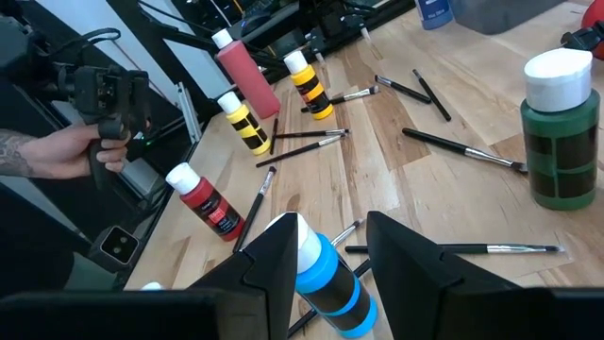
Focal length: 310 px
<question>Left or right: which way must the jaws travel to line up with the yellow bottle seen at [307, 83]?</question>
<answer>Left</answer>
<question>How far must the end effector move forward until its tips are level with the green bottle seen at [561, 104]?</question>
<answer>0.062 m</answer>
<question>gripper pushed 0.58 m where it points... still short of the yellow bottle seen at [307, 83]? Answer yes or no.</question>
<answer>No</answer>
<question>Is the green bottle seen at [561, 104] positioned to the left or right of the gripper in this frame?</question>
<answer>Right</answer>
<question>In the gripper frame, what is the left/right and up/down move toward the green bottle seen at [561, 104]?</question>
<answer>0.119 m right, 0.033 m up</answer>
